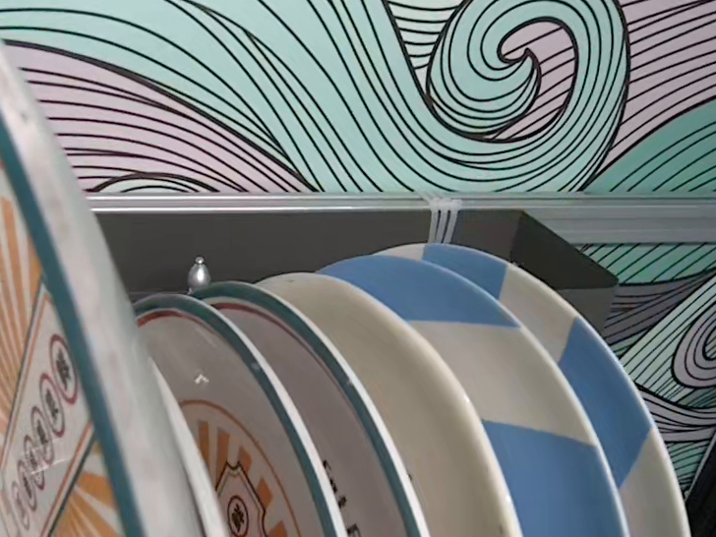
Determine whether the spot at (451, 206) or the spot at (307, 388) is closer to the camera.
spot at (307, 388)
Where along the depth axis is the spot at (592, 227), counting from the camera? Report lengths in cm.
58
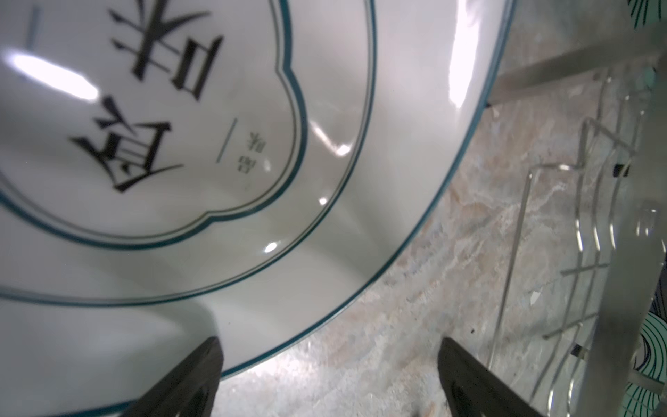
Determine whether the spot at (395, 361) or the spot at (526, 191) is closer to the camera.
spot at (395, 361)
Where along the depth axis is the spot at (55, 382), counting from the camera? Report lengths in cm.
8
